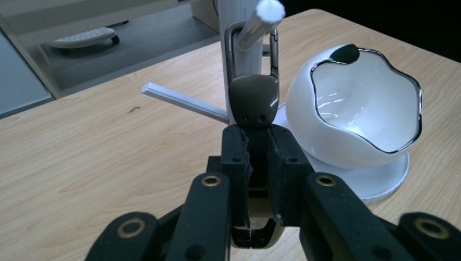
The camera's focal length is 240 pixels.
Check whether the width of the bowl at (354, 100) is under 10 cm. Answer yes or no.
no

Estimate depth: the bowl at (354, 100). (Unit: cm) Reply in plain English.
Close to 29.0 cm.

